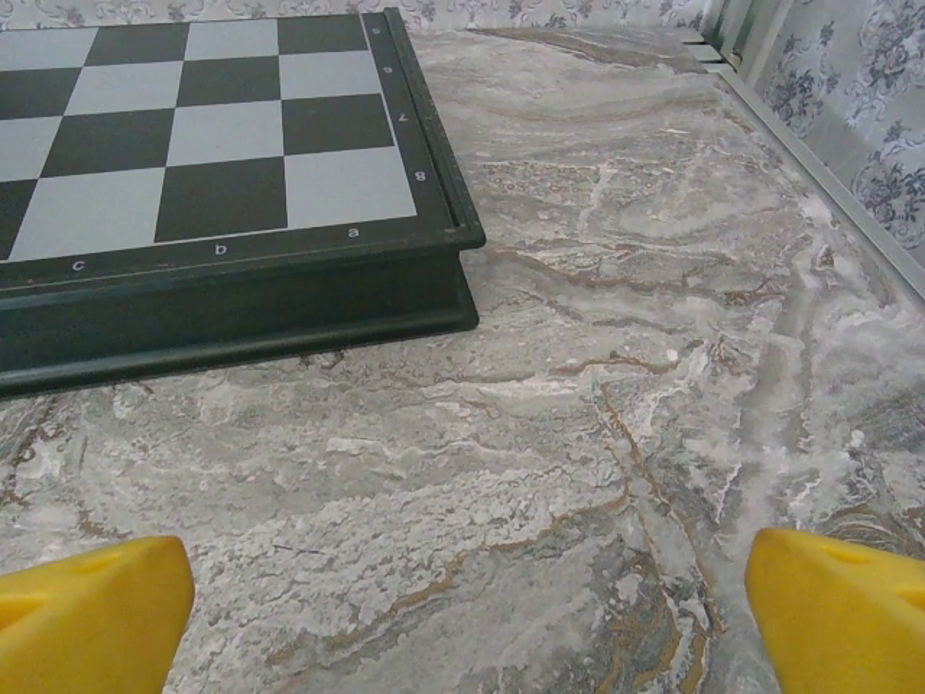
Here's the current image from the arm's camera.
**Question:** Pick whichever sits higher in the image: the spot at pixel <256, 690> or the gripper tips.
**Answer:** the gripper tips

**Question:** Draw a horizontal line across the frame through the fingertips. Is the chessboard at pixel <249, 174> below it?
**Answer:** no

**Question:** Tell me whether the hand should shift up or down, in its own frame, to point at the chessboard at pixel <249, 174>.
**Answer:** up

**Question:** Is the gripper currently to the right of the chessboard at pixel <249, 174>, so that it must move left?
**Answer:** yes

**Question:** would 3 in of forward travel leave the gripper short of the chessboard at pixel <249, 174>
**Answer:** yes

